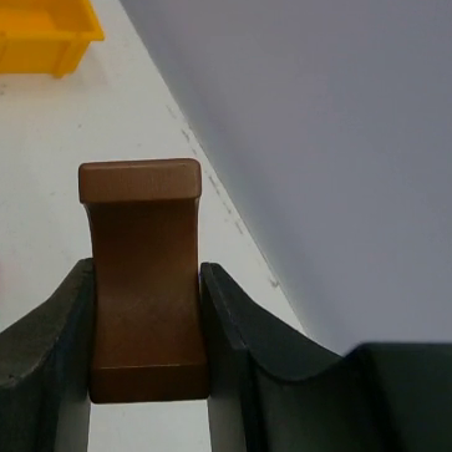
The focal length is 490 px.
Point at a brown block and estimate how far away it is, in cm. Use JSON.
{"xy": [150, 351], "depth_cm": 12.4}
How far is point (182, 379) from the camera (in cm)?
12.2
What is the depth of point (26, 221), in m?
0.502
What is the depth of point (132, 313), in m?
0.128
